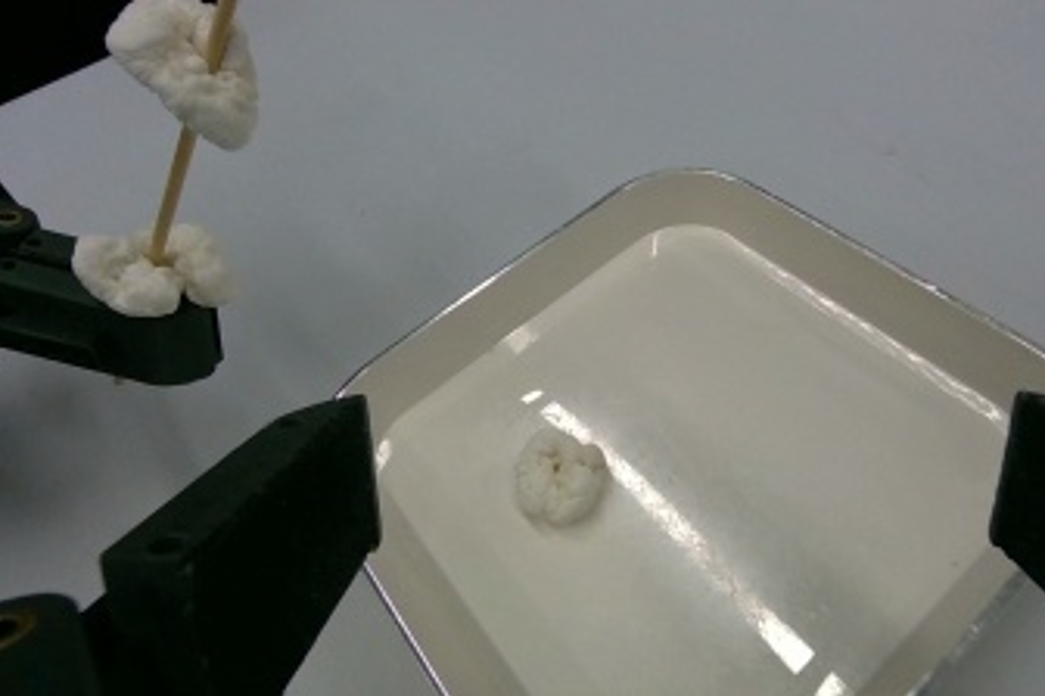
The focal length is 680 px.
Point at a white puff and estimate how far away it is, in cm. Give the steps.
Position in the image: (561, 467)
Edges: (561, 433), (561, 523)
Size in pixels = 523 - 433 = 90 px
Physical size ~ 2.3 cm
Distance from the camera = focal length * physical size / size in pixels = 680 * 2.3 / 90 = 17.4 cm
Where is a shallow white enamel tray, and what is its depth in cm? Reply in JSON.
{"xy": [747, 613], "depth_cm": 15.0}
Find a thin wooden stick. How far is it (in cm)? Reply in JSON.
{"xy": [166, 219], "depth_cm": 13.8}
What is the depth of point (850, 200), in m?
0.222
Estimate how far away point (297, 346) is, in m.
0.227
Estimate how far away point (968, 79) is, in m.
0.248
